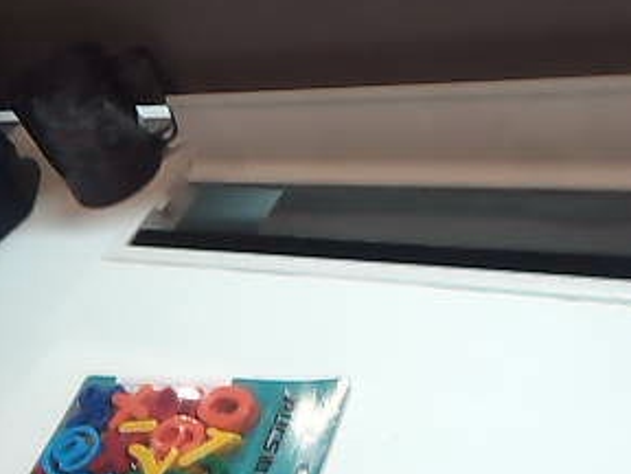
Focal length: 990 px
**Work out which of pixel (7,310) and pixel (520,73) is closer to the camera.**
Pixel (520,73).

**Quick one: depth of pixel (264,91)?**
70.1 centimetres.

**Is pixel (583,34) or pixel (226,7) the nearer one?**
Pixel (583,34).

